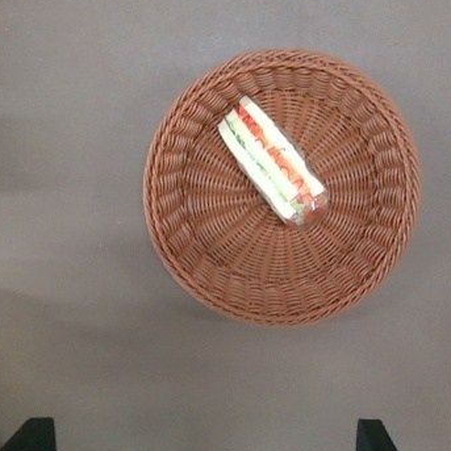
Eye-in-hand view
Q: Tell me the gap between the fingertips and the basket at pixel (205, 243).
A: 44.3 cm.
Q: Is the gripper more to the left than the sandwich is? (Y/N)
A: Y.
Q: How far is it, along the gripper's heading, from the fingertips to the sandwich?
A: 34.2 cm.
